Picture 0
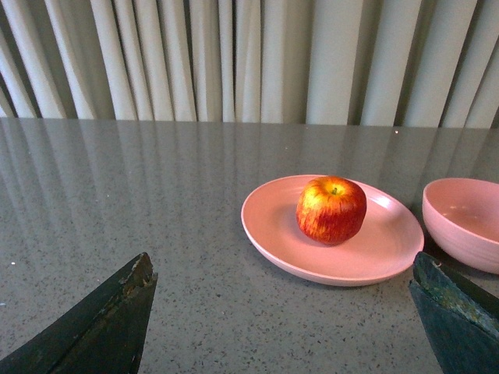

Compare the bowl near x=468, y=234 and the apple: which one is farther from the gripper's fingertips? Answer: bowl
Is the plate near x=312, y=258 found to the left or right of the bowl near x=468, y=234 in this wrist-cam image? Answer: left
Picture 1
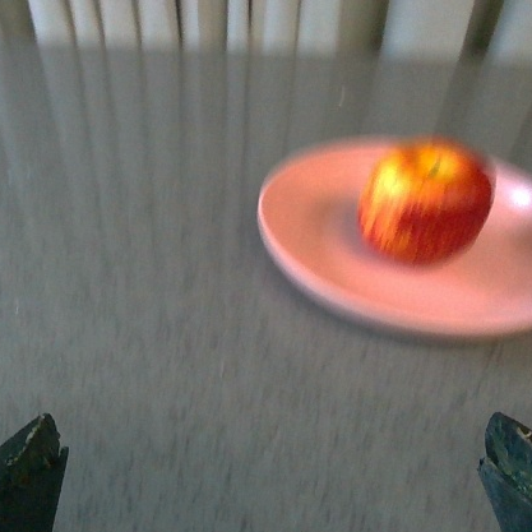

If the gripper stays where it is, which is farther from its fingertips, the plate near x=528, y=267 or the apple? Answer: plate
